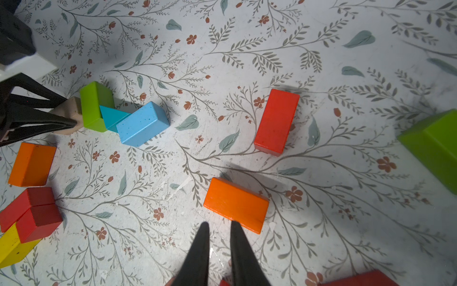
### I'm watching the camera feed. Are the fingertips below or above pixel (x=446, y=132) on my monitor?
below

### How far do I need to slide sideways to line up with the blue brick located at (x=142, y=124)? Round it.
10cm left

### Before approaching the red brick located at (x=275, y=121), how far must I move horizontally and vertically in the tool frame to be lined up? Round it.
5cm right and 3cm up

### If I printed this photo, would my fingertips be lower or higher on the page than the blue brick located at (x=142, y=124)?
lower

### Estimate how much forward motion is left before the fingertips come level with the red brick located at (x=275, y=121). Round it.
about 9cm

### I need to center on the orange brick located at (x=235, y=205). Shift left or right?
right

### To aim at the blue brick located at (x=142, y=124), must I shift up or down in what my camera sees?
up

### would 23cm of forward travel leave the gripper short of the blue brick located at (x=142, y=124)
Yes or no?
no

